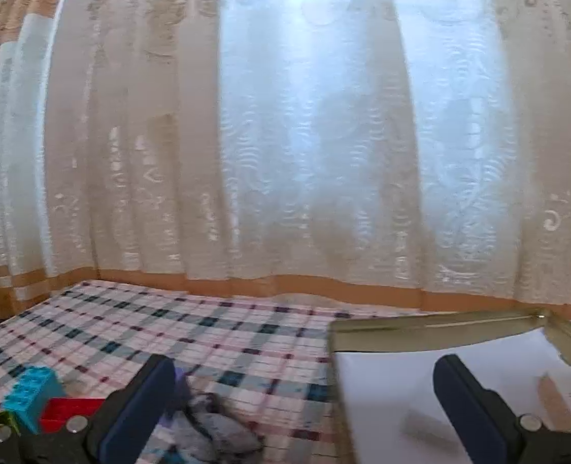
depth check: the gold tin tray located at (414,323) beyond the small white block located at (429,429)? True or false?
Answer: true
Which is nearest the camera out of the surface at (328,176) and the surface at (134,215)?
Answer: surface at (328,176)
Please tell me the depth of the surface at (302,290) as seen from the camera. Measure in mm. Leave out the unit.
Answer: 449
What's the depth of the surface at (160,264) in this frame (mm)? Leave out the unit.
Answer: 504
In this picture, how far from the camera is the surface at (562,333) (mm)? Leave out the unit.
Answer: 239
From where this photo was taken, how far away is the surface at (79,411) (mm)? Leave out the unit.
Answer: 178
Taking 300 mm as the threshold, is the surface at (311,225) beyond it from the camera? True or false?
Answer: true
